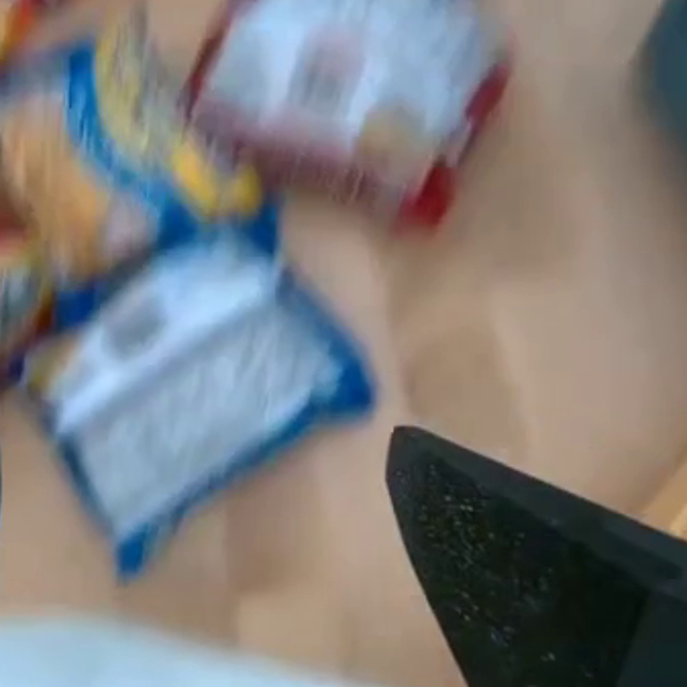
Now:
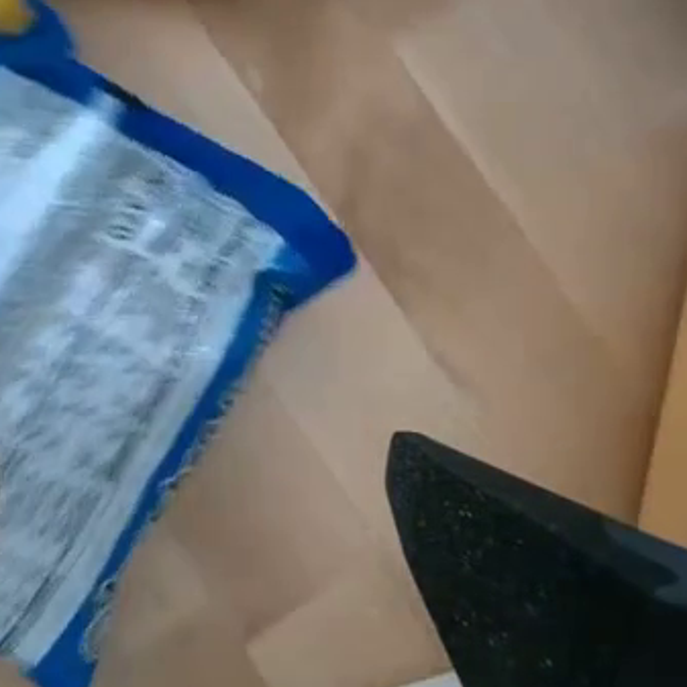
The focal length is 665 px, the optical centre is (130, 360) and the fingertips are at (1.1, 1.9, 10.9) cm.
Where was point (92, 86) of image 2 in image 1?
[277, 265]
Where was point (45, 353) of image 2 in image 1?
[190, 385]
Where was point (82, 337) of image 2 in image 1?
[216, 386]
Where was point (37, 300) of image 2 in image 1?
[201, 359]
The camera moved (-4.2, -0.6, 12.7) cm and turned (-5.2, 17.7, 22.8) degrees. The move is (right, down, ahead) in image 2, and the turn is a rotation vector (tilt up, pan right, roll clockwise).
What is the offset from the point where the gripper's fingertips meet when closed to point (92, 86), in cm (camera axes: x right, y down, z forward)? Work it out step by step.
Match in image 1: (277, 265)
Lens distortion: small
Without the rotation = (277, 265) rotated by (5.2, -17.7, -22.8) degrees = (14, 195)
Parallax in y = 195 - 86 = 109 px
Pixels from centre = 195 - 360 = -165 px
Depth = (focal length * move down - pixels from centre * move ahead) / parallax = (665 * (-0.6) - (-165) * 12.7) / 109 = (-399 - (-2095.5)) / 109 = 1696.5 / 109 = 15.6 cm
Right of the camera = (x - centre x) * depth / focal length = (92 - 130) * 15.6 / 665 = -0.9 cm
Down from the camera = (y - centre y) * depth / focal length = (86 - 360) * 15.6 / 665 = -6.4 cm
From the fingertips = (right, down, depth) - fingertips = (-0.9, -6.4, 15.6) - (1.1, 1.9, 10.9) = (-2.0, -8.3, 4.7) cm
If I closed now, would that point be between the fingertips? no
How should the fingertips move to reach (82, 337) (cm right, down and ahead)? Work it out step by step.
Match in image 1: (216, 386)
Lens distortion: small
Without the rotation = (216, 386) rotated by (5.2, -17.7, -22.8) degrees = (5, 332)
Parallax in x = 5 - 82 = -77 px
Pixels from centre = 5 - 130 = -125 px
Depth = (focal length * move right - pixels from centre * move ahead) / parallax = (665 * (-4.2) - (-125) * 12.7) / (-77) = (-2793 - (-1587.5)) / (-77) = -1205.5 / (-77) = 15.7 cm
Right of the camera = (x - centre x) * depth / focal length = (82 - 130) * 15.7 / 665 = -1.1 cm
Down from the camera = (y - centre y) * depth / focal length = (337 - 360) * 15.7 / 665 = -0.5 cm
From the fingertips = (right, down, depth) - fingertips = (-1.1, -0.5, 15.7) - (1.1, 1.9, 10.9) = (-2.2, -2.4, 4.8) cm
If I closed now, would that point be between the fingertips? no
